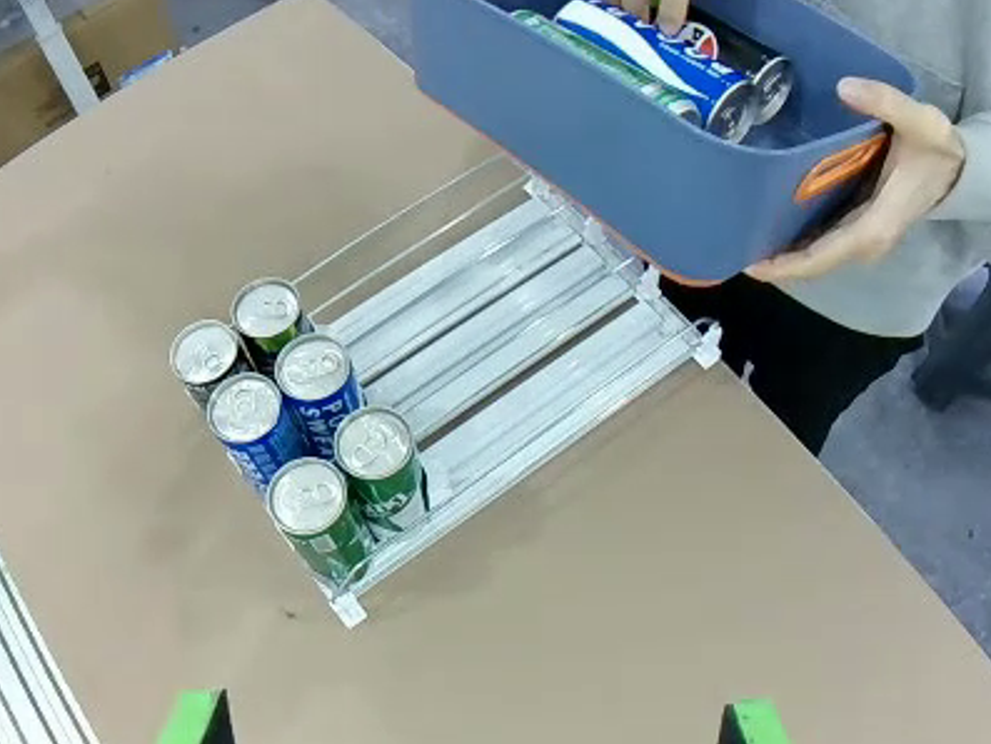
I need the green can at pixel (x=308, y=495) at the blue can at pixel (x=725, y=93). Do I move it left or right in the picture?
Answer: right
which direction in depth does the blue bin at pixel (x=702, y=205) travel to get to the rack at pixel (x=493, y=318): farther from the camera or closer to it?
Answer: farther
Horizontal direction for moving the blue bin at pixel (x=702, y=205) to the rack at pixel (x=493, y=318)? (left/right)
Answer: left
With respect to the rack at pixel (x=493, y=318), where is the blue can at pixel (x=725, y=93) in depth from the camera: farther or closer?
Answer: closer
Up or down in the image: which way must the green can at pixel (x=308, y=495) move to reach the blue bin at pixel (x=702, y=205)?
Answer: up
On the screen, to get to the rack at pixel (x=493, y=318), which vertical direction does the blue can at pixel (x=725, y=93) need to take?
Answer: down
